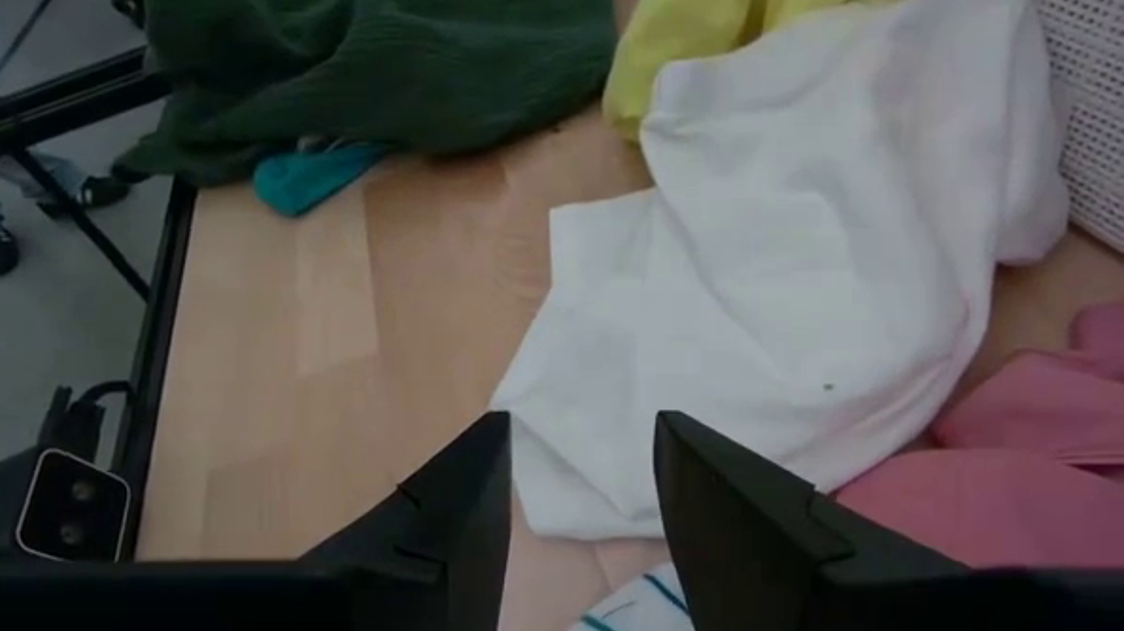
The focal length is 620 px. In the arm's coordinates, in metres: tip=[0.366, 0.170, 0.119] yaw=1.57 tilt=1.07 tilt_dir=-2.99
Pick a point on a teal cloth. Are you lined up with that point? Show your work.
Teal cloth: pixel (303, 176)
Spot straight below the gripper: (644, 599)
Error right in the image ≈ -0.181 m
Error up in the image ≈ 0.263 m
Image right, in the arm's axes = (cos(yaw), sin(yaw)) = (cos(1.57), sin(1.57)) = (0.001, 1.000)
Image up, in the arm's axes = (-sin(yaw), cos(yaw)) = (-1.000, 0.001)
Move = error right · image right + error up · image up = -0.181 · (0.001, 1.000) + 0.263 · (-1.000, 0.001) = (-0.263, -0.181) m
New position = tip + move = (0.366, 0.170) + (-0.263, -0.181) = (0.103, -0.011) m
Length of the move = √((-0.263)² + (-0.181)²) = 0.319 m
Lined up (within 0.02 m)? 0.319 ≥ 0.02, so no
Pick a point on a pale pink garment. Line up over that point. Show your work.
Pale pink garment: pixel (1007, 499)
Spot straight below the gripper: (644, 599)
Error right in the image ≈ 0.104 m
Error up in the image ≈ 0.017 m
Image right, in the arm's axes = (cos(yaw), sin(yaw)) = (cos(1.57), sin(1.57)) = (0.001, 1.000)
Image up, in the arm's axes = (-sin(yaw), cos(yaw)) = (-1.000, 0.001)
Move = error right · image right + error up · image up = 0.104 · (0.001, 1.000) + 0.017 · (-1.000, 0.001) = (-0.017, 0.104) m
New position = tip + move = (0.366, 0.170) + (-0.017, 0.104) = (0.349, 0.274) m
Length of the move = √((-0.017)² + 0.104²) = 0.105 m
Lined up before the move (within 0.02 m)? 0.105 ≥ 0.02, so no
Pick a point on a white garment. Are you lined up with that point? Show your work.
White garment: pixel (769, 299)
Spot straight below the gripper: (644, 599)
Error right in the image ≈ 0.057 m
Error up in the image ≈ 0.092 m
Image right, in the arm's axes = (cos(yaw), sin(yaw)) = (cos(1.57), sin(1.57)) = (0.001, 1.000)
Image up, in the arm's axes = (-sin(yaw), cos(yaw)) = (-1.000, 0.001)
Move = error right · image right + error up · image up = 0.057 · (0.001, 1.000) + 0.092 · (-1.000, 0.001) = (-0.092, 0.057) m
New position = tip + move = (0.366, 0.170) + (-0.092, 0.057) = (0.274, 0.227) m
Length of the move = √((-0.092)² + 0.057²) = 0.108 m
Lined up (within 0.02 m)? 0.108 ≥ 0.02, so no
